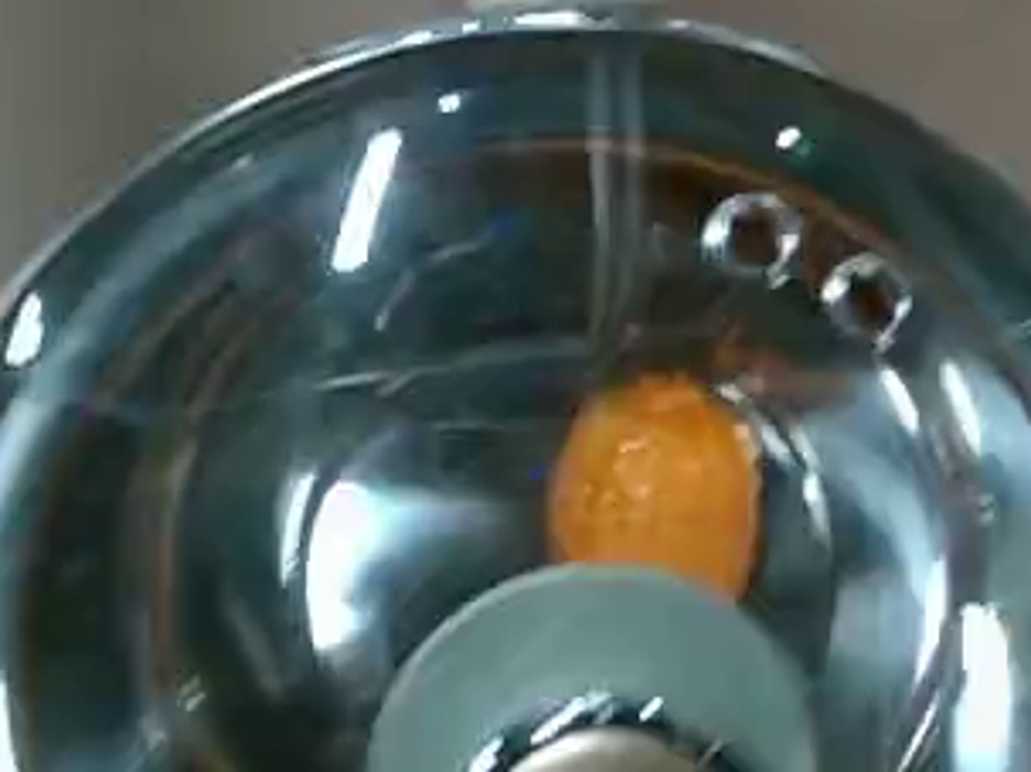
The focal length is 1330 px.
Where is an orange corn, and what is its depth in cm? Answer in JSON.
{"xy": [651, 481], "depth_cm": 28.2}
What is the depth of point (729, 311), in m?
0.276
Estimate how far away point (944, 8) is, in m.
0.357
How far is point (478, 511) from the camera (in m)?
0.296
